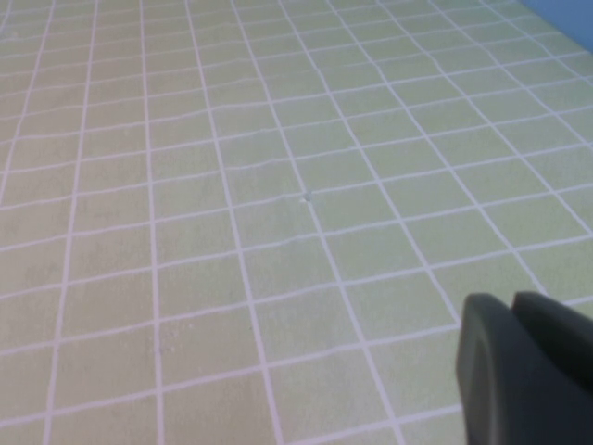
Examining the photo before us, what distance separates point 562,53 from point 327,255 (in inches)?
11.80

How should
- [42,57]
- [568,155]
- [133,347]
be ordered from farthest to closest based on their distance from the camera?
[42,57], [568,155], [133,347]

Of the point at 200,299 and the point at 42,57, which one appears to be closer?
the point at 200,299

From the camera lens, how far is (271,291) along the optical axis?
0.986ft

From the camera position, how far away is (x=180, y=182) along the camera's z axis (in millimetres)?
372

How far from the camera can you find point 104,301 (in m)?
0.30

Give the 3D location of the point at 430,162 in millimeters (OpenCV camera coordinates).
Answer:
(90, -48, 375)

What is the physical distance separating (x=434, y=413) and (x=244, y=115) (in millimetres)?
268

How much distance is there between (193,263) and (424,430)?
152mm

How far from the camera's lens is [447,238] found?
0.32m

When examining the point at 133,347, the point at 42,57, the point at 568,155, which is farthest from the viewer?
the point at 42,57

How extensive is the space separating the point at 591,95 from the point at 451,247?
0.664 ft

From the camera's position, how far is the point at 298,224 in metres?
0.34

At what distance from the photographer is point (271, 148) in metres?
0.40

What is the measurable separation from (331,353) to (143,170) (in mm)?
195

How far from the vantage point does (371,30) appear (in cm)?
51.9

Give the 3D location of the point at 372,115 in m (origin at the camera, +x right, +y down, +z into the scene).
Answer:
(0.057, -0.089, 0.419)

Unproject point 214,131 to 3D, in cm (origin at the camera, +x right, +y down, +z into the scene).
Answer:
(-5.9, -7.6, 41.5)

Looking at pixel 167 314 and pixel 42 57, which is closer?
pixel 167 314

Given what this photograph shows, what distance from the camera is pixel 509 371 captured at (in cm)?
8.6

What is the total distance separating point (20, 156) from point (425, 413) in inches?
12.80

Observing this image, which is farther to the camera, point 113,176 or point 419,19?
point 419,19

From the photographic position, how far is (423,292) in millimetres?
295
